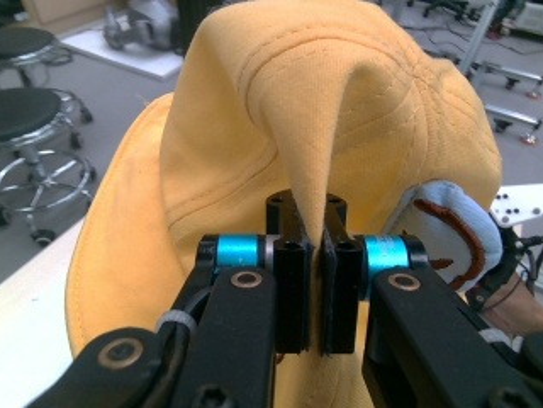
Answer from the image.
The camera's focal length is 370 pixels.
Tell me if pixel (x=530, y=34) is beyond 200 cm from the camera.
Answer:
yep
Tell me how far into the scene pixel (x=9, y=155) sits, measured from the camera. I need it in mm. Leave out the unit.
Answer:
1604
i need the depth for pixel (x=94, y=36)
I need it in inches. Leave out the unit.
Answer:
96.7
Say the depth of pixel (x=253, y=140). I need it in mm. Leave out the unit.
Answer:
141
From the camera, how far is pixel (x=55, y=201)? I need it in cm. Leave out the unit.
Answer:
134.7
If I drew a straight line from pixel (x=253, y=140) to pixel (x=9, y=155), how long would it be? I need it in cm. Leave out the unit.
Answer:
187.4
